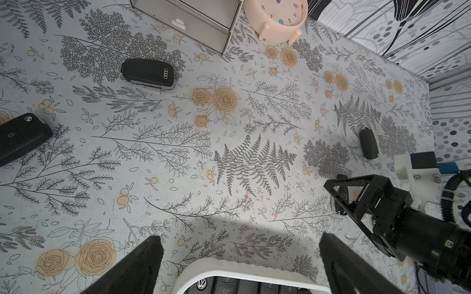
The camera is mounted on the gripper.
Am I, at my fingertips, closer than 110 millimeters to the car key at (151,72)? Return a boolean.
False
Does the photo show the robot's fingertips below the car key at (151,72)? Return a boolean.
True
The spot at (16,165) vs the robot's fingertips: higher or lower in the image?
Higher
